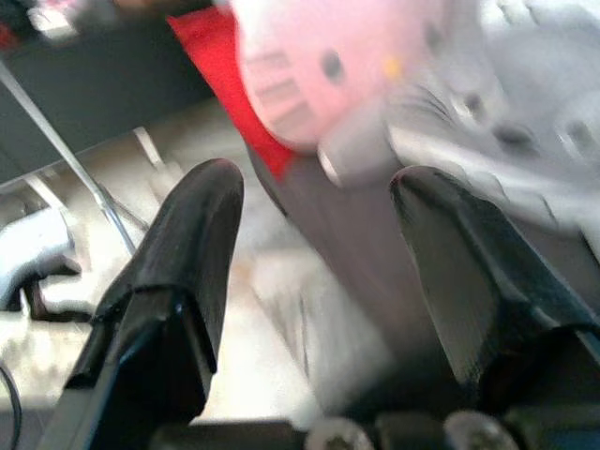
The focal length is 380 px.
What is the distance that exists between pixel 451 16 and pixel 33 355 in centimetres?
127.6

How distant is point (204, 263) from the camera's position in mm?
64

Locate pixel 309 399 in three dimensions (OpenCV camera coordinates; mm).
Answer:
(21, 399, 854)

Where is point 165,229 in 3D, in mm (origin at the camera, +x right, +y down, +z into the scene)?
(-24, 1, 67)

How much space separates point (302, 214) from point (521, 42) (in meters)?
0.462

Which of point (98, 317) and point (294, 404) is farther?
point (294, 404)

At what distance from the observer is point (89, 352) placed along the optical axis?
0.064 metres

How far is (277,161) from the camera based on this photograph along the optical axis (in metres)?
0.782

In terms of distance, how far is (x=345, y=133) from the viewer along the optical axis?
0.631m

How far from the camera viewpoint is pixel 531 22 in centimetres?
45.3

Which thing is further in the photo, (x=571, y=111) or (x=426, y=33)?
(x=426, y=33)

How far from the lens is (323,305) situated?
1.001 meters

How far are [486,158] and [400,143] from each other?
130 millimetres

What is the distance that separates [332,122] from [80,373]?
0.623 metres

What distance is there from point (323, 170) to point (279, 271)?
47.1 cm

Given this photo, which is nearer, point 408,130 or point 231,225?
point 231,225

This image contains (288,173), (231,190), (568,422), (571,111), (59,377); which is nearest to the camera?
(568,422)

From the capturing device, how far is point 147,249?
0.065 meters

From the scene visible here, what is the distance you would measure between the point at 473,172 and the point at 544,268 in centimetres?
50.6

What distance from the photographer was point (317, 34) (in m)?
0.595

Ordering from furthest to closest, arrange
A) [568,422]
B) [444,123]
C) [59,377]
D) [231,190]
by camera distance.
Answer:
[59,377], [444,123], [231,190], [568,422]

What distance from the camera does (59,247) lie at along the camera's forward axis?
0.370 metres

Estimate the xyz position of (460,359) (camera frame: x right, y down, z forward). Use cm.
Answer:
(3.1, 2.6, 7.3)
